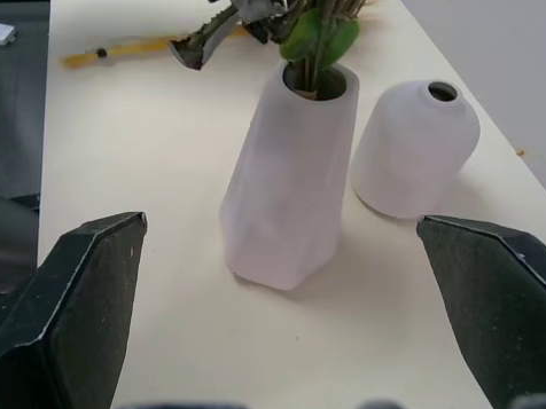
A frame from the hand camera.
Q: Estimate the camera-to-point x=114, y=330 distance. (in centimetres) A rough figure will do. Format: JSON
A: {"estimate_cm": 8}
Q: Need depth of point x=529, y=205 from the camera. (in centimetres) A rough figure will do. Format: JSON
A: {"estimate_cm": 37}
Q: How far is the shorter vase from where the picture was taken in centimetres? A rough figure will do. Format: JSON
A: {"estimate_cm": 29}
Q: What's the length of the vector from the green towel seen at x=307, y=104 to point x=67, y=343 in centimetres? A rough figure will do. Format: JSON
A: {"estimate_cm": null}
